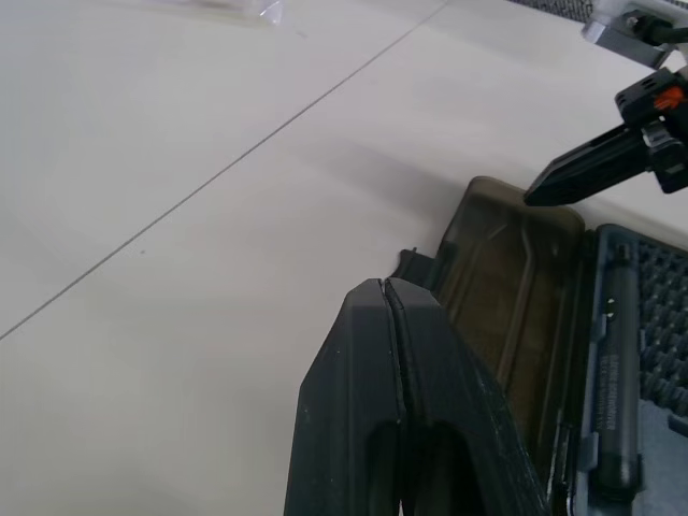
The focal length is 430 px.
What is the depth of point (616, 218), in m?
0.299
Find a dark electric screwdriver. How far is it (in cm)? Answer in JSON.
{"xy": [615, 475], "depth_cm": 16.3}
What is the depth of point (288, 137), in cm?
32.5
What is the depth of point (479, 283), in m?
0.239
